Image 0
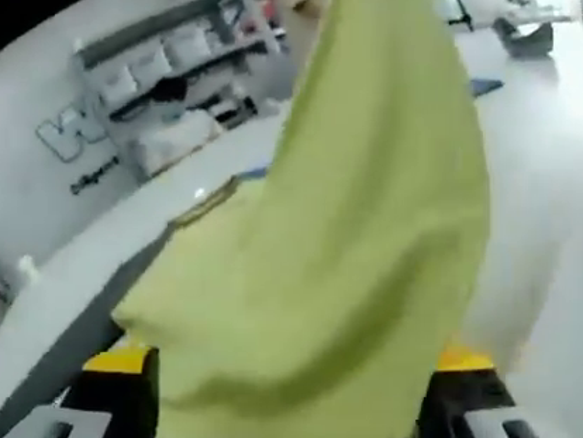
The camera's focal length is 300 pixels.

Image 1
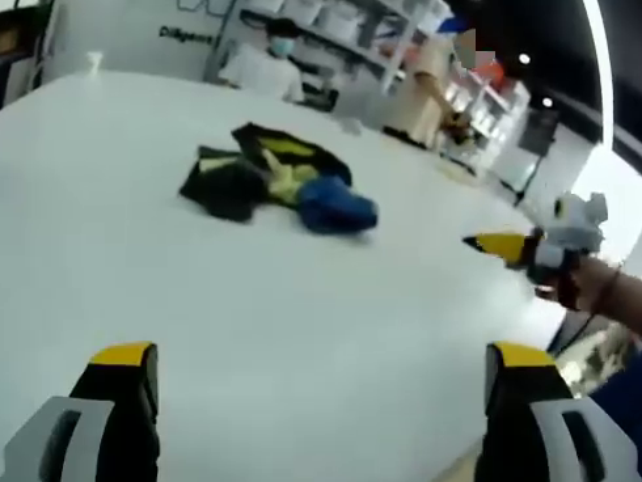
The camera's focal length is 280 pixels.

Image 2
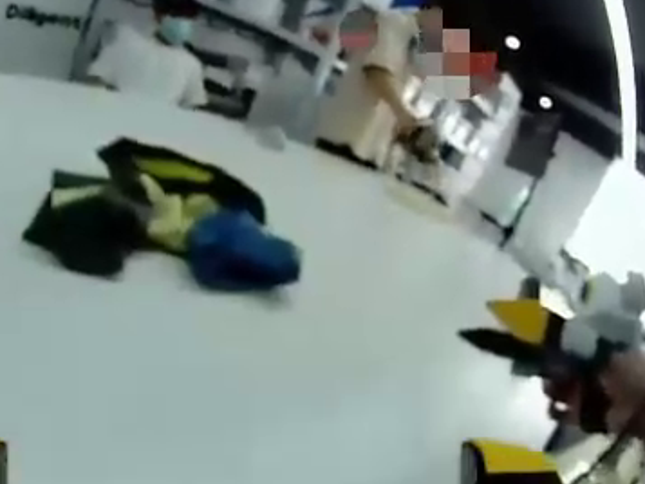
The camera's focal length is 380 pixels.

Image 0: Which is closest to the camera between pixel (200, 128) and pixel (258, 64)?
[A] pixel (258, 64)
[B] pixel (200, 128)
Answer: [B]
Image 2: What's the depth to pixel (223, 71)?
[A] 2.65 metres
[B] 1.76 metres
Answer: [A]
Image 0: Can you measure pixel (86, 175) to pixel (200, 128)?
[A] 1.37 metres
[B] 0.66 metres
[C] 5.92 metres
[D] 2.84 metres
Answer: [A]
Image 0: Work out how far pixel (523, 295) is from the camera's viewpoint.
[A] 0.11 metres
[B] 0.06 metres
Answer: [A]
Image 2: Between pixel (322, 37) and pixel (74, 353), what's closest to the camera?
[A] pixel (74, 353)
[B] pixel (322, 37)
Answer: [A]
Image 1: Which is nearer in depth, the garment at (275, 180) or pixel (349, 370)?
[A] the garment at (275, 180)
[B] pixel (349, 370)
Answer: [B]
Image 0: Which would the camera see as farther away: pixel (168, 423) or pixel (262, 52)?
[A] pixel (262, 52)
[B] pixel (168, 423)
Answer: [A]
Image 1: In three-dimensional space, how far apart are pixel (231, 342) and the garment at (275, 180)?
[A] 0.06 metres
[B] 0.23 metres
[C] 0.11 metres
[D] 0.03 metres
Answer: [B]
